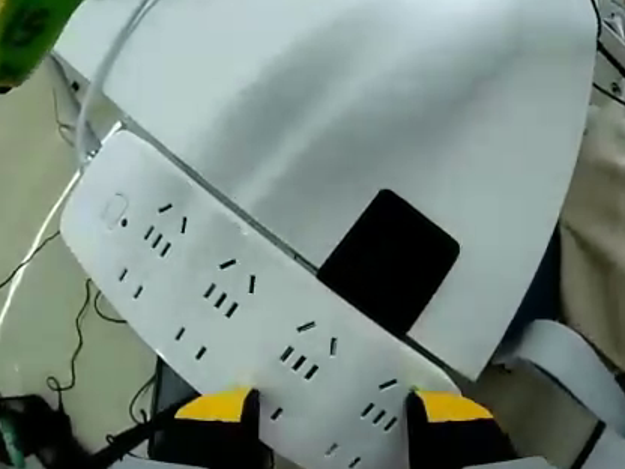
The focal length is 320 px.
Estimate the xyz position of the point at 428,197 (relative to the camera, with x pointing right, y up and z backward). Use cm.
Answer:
(5.8, 1.9, -15.0)

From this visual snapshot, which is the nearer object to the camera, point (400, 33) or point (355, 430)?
point (355, 430)

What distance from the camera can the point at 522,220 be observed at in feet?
0.483

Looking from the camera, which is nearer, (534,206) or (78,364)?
(534,206)

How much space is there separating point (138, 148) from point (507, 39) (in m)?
0.274

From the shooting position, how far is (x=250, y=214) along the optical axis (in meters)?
0.148

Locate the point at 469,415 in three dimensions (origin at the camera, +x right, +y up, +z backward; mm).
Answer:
(47, -55, -76)

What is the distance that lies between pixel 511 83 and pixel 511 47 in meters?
0.048

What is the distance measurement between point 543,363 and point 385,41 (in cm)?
30.9

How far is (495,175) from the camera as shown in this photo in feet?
0.503

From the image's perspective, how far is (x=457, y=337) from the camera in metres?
0.134

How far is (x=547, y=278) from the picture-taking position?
0.925 ft

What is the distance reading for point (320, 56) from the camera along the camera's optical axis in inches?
6.77

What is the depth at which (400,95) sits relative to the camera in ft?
0.540

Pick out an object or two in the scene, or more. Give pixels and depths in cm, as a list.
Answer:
- white power strip (247, 307): 12.6 cm
- table (397, 51): 17.4 cm

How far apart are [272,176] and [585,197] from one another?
1.143 feet

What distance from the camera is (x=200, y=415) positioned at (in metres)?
0.077

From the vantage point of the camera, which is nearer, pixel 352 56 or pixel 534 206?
pixel 534 206
